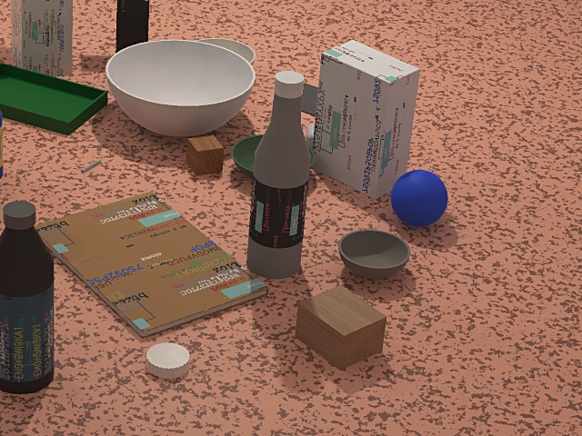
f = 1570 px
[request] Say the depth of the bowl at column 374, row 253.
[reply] Depth: 5.8 ft.
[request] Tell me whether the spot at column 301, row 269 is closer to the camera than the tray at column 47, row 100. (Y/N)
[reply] Y.
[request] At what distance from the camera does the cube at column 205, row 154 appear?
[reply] The camera is 6.2 ft from the cube at column 205, row 154.
